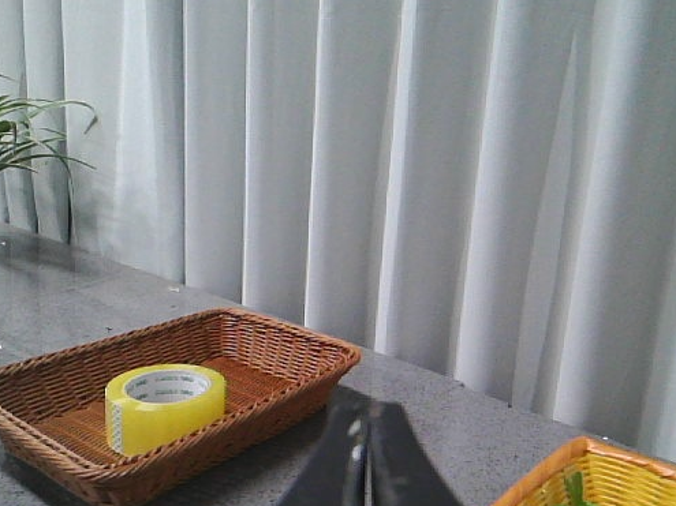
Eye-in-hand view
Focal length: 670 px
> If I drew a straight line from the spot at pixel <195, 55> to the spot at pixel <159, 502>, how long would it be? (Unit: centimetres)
69.6 centimetres
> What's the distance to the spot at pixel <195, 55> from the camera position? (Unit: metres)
1.040 metres
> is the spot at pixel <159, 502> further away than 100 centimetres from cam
no
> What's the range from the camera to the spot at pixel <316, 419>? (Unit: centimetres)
72.4 centimetres
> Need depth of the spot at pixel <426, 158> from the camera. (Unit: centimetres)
84.3 centimetres
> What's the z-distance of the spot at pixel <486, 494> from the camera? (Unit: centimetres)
60.8 centimetres
